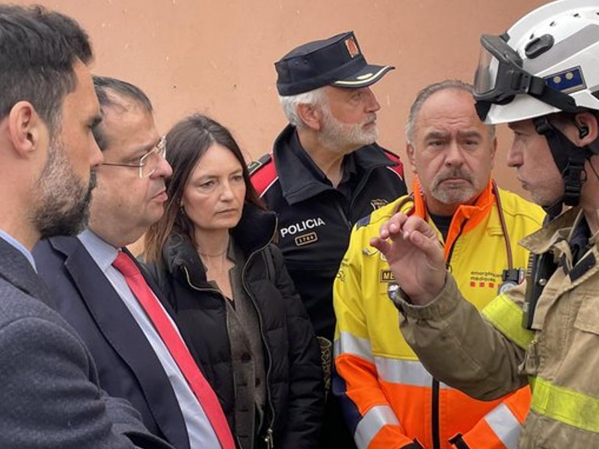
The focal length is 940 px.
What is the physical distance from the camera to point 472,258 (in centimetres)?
320

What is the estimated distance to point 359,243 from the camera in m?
3.32

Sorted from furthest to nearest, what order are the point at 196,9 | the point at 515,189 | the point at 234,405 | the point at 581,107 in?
1. the point at 196,9
2. the point at 515,189
3. the point at 234,405
4. the point at 581,107

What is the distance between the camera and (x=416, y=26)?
510cm

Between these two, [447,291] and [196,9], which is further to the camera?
[196,9]

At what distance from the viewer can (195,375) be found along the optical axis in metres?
2.56

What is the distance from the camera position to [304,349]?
334 centimetres

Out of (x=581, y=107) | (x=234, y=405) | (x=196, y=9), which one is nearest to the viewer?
(x=581, y=107)

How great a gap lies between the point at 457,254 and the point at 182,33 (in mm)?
3402

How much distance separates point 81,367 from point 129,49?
502 centimetres

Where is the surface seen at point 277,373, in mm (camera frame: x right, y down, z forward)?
(-75, 509, 3229)

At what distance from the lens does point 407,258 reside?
258 centimetres

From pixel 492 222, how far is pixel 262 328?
34.2 inches

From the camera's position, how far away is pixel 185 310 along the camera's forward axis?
3.08 m

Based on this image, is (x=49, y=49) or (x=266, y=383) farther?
(x=266, y=383)

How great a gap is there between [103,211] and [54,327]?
1149 mm

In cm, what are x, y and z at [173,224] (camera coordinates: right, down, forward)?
(-44, 0, 330)

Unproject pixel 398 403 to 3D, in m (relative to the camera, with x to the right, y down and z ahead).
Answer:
(0.34, 0.60, 3.20)

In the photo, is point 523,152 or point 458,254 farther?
point 458,254

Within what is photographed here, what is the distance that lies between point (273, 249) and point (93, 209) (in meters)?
0.98

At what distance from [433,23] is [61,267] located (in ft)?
10.5

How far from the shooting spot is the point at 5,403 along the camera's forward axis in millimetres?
1410

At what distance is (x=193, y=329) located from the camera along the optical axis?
3054mm
